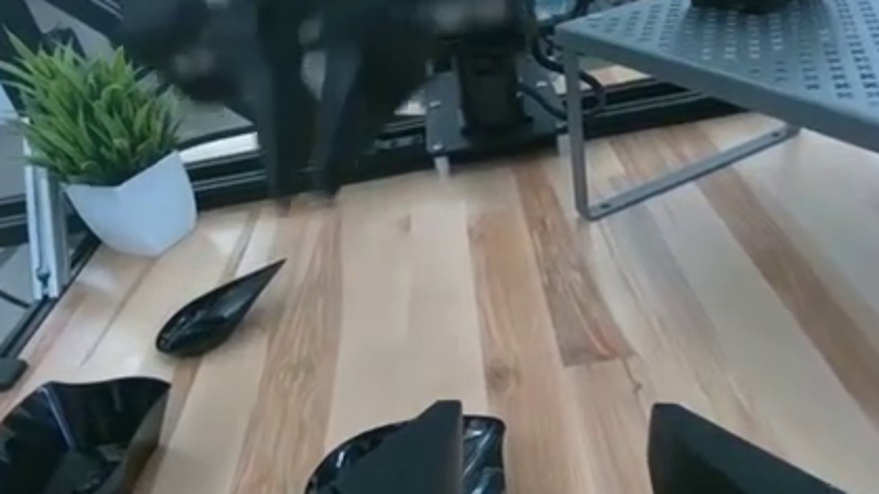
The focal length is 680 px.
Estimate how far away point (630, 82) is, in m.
0.64
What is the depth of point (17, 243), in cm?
60.9
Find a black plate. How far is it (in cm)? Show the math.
Location: (201, 327)
Endpoints: (160, 350), (266, 286)
Apparent size = √((266 - 160)² + (350 - 286)²) = 124 px
Actual size ≈ 7.7 cm
Depth = focal length · actual size / apparent size = 680 · 7.7 / 124 = 42.2 cm
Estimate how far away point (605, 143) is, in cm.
59.3
